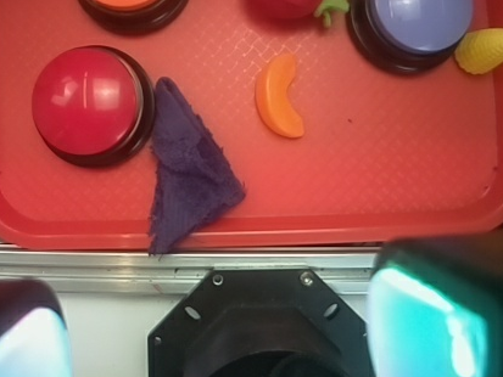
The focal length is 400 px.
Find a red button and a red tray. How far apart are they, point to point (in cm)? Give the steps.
Red button: pixel (87, 101), depth ≈ 25.6 cm
Red tray: pixel (376, 192), depth ≈ 28.9 cm
Offset across the image ≈ 20.8 cm
Depth offset = 28.9 − 25.6 = 3.3 cm
Straight-line distance = √(offset across the image² + depth offset²) = √(20.8² + 3.3²) = 21.1 cm
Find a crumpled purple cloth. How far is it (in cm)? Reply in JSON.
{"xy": [188, 173], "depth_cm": 26.7}
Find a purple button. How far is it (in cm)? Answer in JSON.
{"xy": [415, 5], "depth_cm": 26.0}
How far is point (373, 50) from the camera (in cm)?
28.1
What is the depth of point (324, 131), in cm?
28.9
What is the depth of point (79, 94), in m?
0.255
